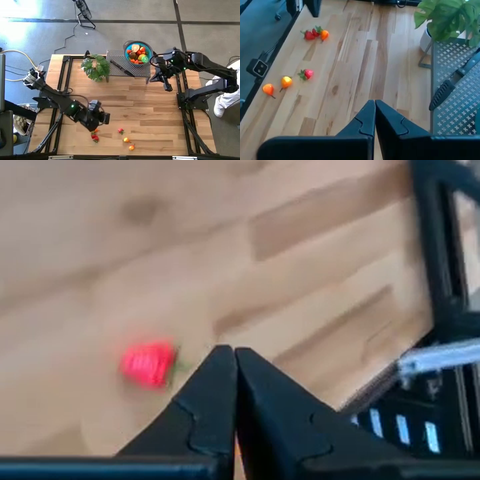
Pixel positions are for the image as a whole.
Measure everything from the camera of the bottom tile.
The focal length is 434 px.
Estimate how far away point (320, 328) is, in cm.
43.3
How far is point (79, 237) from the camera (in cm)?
27.7
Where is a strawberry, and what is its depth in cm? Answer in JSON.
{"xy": [148, 365], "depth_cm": 28.5}
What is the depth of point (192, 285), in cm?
33.4
